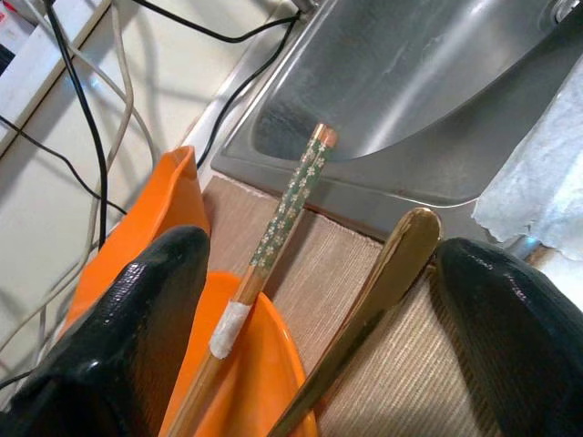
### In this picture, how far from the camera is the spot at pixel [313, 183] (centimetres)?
Its depth is about 17.8 centimetres.

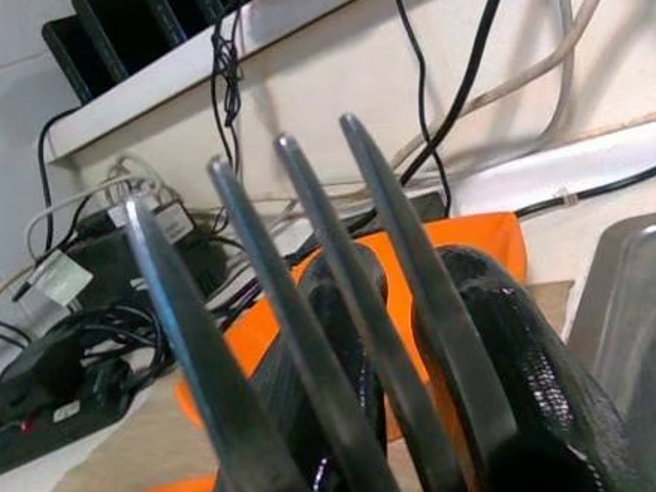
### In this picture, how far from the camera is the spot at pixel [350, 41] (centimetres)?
Its depth is about 48.2 centimetres.

